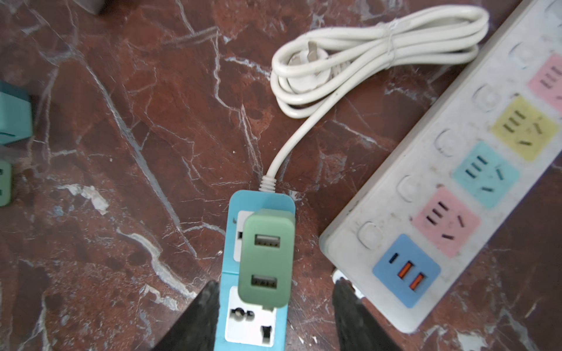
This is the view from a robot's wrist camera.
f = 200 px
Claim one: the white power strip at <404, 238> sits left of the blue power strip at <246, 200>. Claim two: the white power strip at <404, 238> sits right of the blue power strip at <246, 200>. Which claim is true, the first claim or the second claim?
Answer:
the second claim
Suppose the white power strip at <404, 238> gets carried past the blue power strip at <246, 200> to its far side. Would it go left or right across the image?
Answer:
left
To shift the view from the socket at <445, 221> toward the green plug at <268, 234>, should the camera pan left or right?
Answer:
left
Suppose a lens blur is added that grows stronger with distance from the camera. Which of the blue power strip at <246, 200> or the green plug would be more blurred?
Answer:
the blue power strip
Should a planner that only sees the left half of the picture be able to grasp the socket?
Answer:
no
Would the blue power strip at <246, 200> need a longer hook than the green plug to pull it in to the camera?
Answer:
yes
